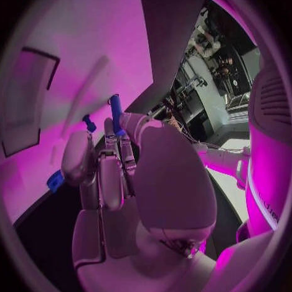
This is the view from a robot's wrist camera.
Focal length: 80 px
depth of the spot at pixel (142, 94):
226 millimeters
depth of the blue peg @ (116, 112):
116 millimeters
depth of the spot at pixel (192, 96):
1152 millimeters
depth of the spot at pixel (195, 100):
1139 millimeters
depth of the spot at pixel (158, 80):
223 millimeters
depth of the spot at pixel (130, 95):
176 millimeters
